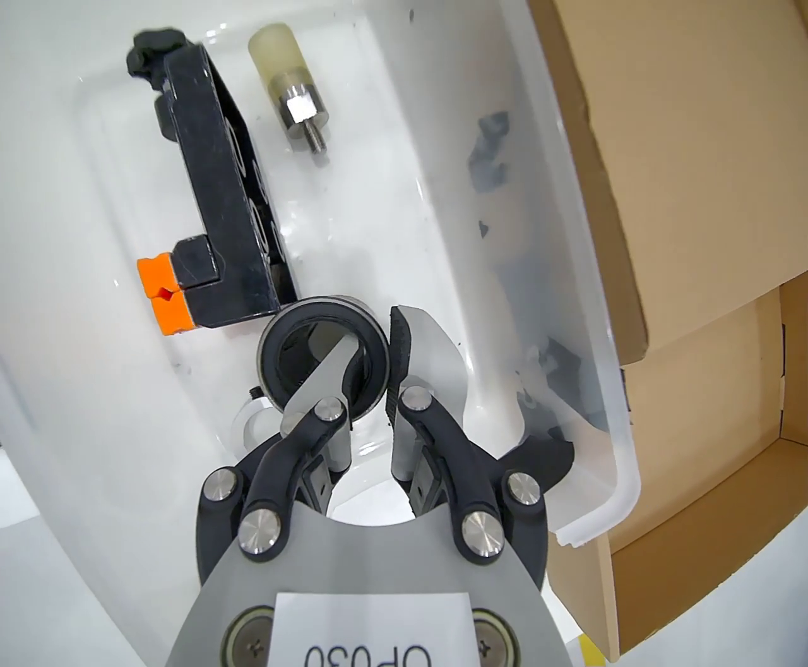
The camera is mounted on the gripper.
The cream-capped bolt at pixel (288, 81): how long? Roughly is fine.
~0.07 m

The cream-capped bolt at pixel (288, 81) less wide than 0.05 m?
yes

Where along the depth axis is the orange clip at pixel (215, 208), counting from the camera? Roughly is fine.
~0.11 m

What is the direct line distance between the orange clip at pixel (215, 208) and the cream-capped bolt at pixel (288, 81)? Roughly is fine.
~0.09 m

